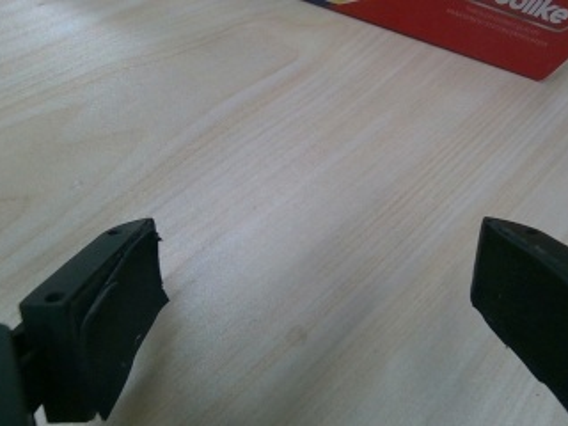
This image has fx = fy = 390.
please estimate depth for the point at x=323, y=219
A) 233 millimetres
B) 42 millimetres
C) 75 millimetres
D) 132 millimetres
D) 132 millimetres
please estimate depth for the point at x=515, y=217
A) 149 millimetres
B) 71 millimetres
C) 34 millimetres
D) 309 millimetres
A) 149 millimetres
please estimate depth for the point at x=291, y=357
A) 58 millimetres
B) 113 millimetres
B) 113 millimetres
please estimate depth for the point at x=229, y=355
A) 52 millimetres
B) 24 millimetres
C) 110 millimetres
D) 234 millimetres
C) 110 millimetres
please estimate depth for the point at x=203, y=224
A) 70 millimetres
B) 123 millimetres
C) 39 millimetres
B) 123 millimetres
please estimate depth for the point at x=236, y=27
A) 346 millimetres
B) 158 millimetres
B) 158 millimetres
